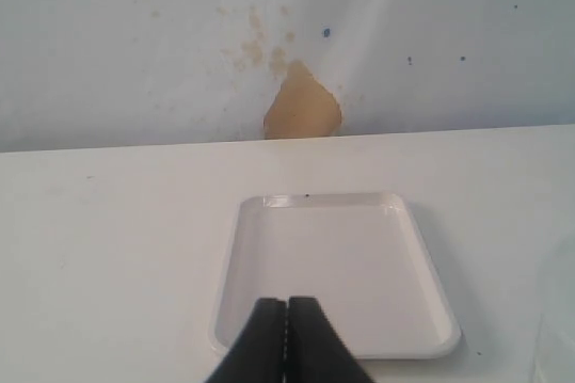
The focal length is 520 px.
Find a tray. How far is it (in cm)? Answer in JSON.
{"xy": [346, 250], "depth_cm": 47.9}
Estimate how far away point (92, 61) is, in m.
0.692
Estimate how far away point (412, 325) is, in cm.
39.0
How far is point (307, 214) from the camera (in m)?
0.537
